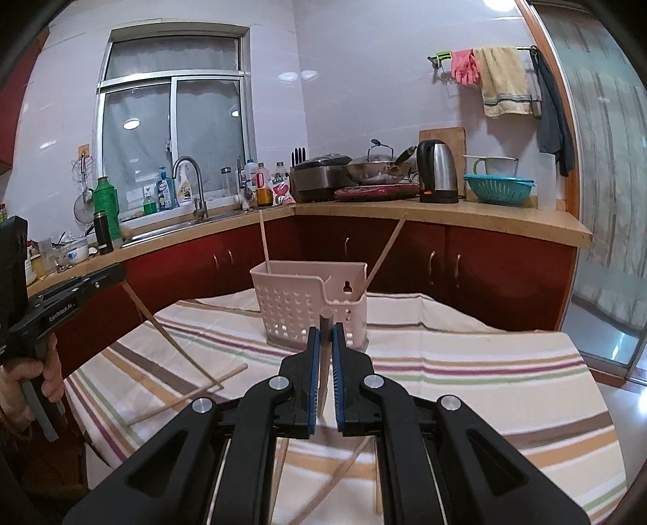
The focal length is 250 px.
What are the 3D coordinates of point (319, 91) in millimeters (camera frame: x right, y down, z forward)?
(-40, -1336, 1464)

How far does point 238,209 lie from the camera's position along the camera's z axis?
1467 millimetres

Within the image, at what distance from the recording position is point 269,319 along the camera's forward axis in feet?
1.386

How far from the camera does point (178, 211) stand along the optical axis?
1.246 m

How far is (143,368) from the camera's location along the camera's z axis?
1.211ft

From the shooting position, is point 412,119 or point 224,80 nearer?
point 412,119

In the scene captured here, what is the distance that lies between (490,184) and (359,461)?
888 millimetres

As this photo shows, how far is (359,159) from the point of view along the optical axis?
39.54 inches

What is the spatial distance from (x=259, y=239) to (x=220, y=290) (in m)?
0.276

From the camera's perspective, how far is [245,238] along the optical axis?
993 millimetres

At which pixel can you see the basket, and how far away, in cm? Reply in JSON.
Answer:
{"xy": [311, 307], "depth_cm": 37.0}

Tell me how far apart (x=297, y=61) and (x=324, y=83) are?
0.435 m

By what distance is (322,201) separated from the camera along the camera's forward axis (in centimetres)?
120.3

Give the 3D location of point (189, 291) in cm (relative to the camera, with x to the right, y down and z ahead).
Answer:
(-52.9, 7.3, 86.6)

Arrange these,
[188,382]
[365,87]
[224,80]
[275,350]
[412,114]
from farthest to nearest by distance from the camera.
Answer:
[224,80] → [365,87] → [412,114] → [275,350] → [188,382]

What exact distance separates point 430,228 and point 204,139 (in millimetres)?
1555

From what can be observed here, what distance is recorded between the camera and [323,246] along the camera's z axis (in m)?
1.048

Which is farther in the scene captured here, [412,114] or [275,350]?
[412,114]
